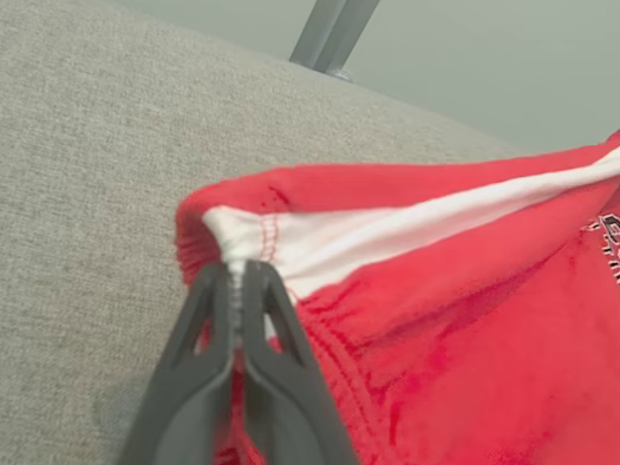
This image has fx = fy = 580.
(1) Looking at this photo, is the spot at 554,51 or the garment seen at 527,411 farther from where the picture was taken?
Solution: The spot at 554,51 is the farther one.
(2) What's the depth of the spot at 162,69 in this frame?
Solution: Its depth is about 27.2 cm.
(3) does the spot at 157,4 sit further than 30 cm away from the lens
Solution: yes
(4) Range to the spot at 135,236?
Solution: Close to 18.2 cm.
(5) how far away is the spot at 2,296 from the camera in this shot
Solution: Estimated at 14.5 cm.
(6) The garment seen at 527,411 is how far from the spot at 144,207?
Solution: Roughly 14.3 cm.
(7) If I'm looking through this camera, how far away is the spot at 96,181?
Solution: The camera is 19.2 cm from the spot at 96,181.
